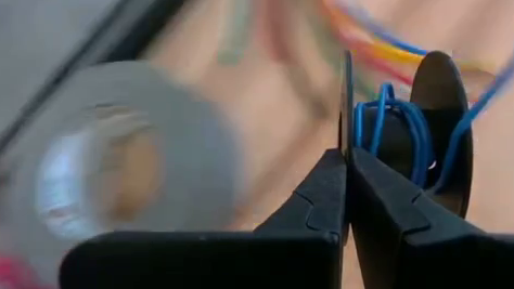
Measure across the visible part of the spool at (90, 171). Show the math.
Actual size ≈ 13.8 cm
Edges: (10, 201), (223, 123)
Size in pixels = √((223 − 10)² + (201 − 123)²) = 227 px
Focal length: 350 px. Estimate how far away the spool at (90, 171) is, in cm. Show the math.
Distance = focal length × actual size / size in pixels = 350 × 13.8 / 227 = 21.3 cm
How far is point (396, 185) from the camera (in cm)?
7.8
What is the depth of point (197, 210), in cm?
18.9
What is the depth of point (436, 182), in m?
0.123
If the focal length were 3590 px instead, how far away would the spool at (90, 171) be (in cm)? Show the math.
Distance = focal length × actual size / size in pixels = 3590 × 13.8 / 227 = 218.2 cm
